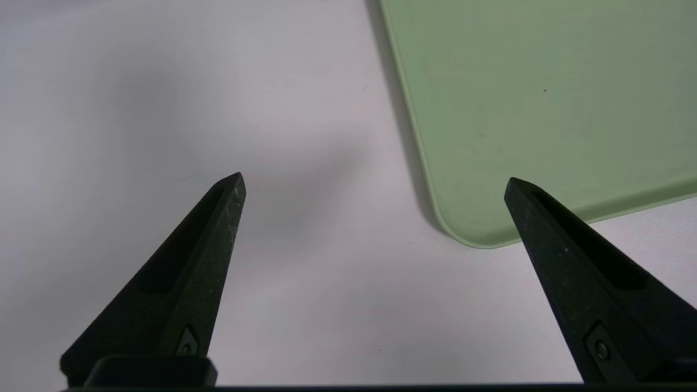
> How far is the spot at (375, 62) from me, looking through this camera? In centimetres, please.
The spot at (375, 62) is at a depth of 22.7 centimetres.
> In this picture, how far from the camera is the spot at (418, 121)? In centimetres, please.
The estimated depth of the spot at (418, 121) from the camera is 22.7 centimetres.
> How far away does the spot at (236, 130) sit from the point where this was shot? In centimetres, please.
The spot at (236, 130) is at a depth of 23.3 centimetres.
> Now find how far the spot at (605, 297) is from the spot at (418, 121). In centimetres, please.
Measured in 3D, the distance from the spot at (418, 121) to the spot at (605, 297) is 16.8 centimetres.
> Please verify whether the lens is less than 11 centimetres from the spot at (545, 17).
No.
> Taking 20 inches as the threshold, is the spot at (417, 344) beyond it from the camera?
No.
